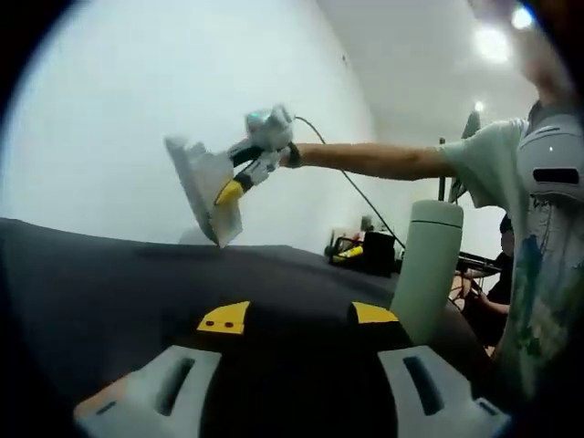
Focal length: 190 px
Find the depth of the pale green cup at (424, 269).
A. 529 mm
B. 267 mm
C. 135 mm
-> C
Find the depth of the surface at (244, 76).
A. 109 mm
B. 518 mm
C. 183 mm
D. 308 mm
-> B
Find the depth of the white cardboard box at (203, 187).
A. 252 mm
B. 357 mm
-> A
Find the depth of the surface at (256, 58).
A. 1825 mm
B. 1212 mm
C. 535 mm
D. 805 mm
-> C
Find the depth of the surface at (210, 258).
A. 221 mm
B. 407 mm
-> B
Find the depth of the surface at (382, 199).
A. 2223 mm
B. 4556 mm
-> A
